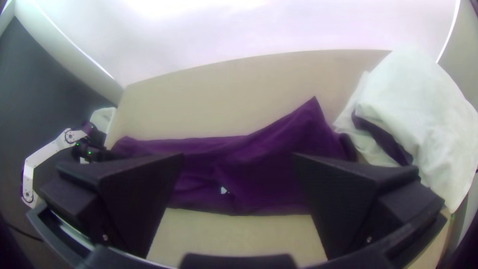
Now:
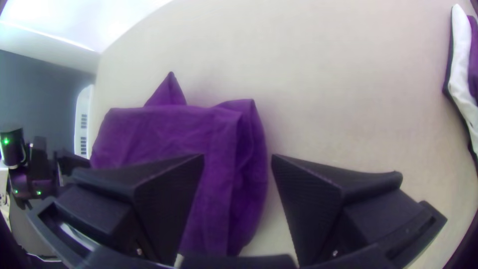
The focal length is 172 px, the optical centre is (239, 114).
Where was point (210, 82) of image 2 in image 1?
[207, 125]
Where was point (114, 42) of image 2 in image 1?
[140, 82]
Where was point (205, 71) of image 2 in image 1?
[205, 119]
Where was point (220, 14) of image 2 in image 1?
[218, 88]
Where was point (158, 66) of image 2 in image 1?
[177, 110]
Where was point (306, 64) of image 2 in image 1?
[253, 120]
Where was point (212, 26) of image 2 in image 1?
[213, 94]
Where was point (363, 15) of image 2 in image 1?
[290, 94]
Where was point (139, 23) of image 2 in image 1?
[164, 75]
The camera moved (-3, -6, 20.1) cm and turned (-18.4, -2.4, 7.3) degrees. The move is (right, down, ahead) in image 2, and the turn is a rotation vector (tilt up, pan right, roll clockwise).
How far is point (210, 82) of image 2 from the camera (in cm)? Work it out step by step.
In image 1: (207, 125)
Lens distortion: small
With the camera's turn undone = (207, 125) rotated by (18.4, 2.4, -7.3) degrees = (212, 73)
Shift in y = 73 - 82 = -9 px, too small to triangulate
Depth ≈ 21.7 cm
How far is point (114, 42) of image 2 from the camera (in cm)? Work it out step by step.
In image 1: (140, 82)
Lens distortion: too large to triangulate
Depth ≈ 42.0 cm
